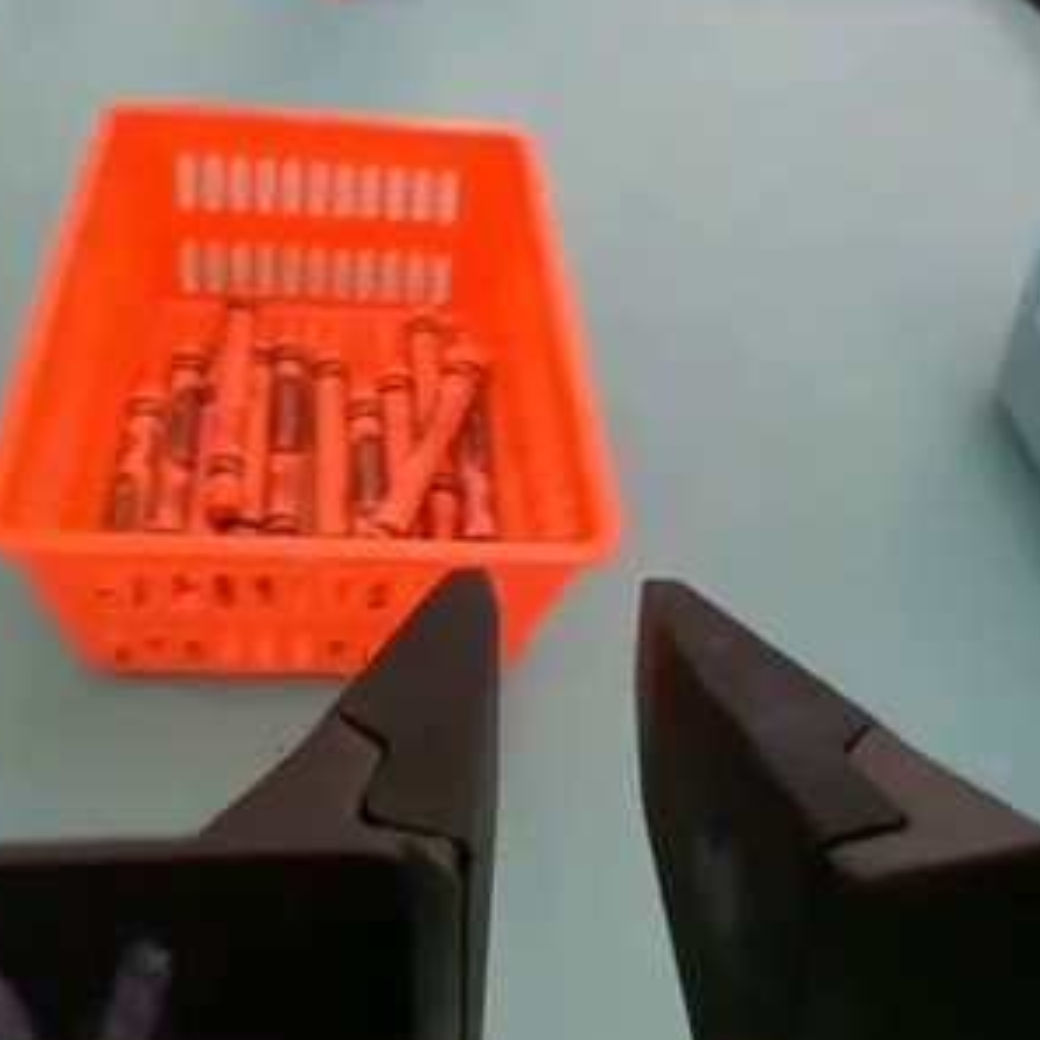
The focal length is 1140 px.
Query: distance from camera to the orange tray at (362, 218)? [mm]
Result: 311 mm.
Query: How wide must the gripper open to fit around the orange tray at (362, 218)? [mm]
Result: 112 mm.
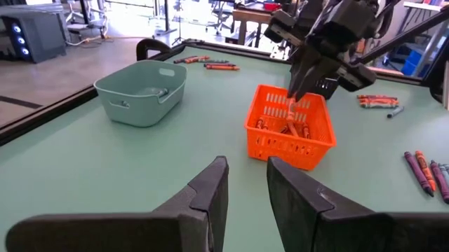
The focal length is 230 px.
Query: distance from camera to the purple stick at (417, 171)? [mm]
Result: 336 mm.
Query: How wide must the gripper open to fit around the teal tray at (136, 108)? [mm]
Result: 162 mm.
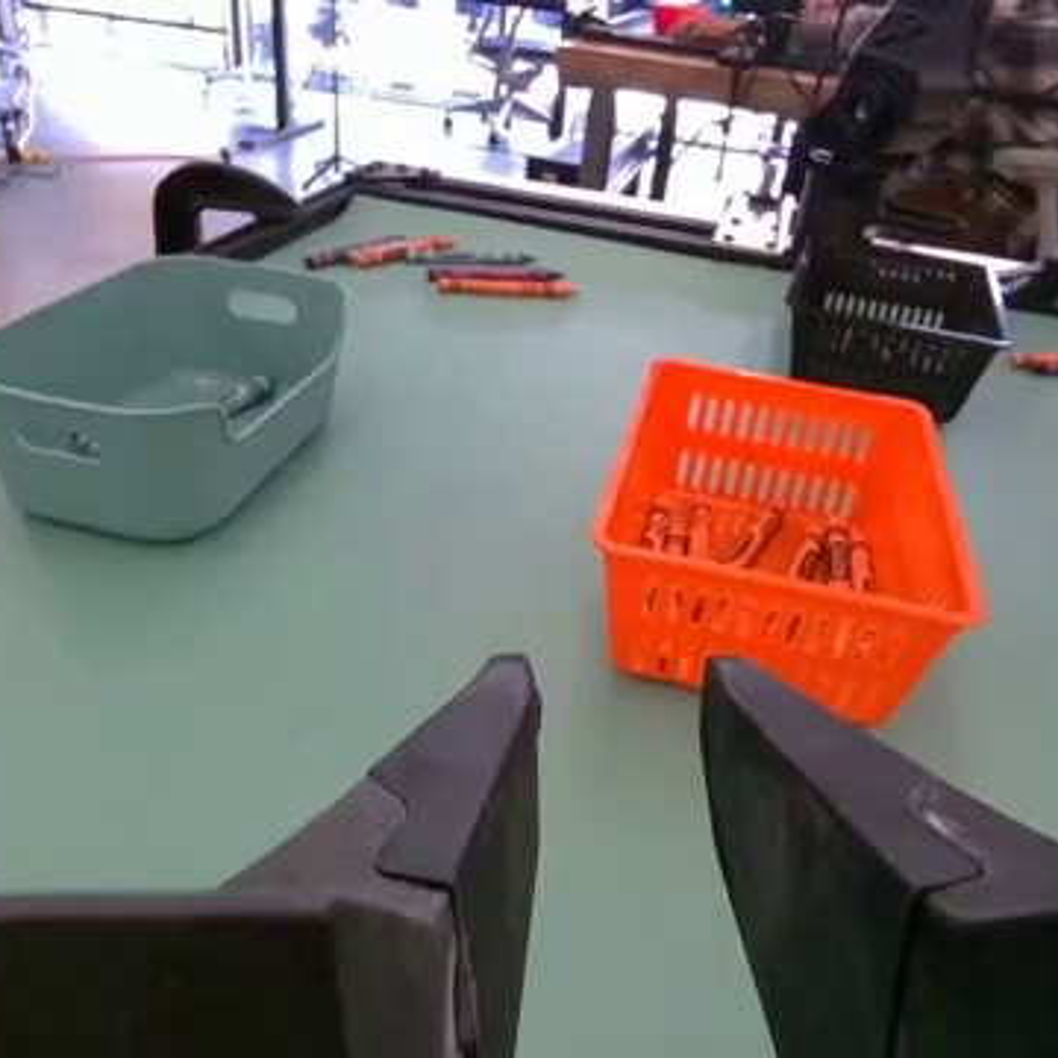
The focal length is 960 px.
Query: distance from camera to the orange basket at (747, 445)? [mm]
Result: 425 mm.
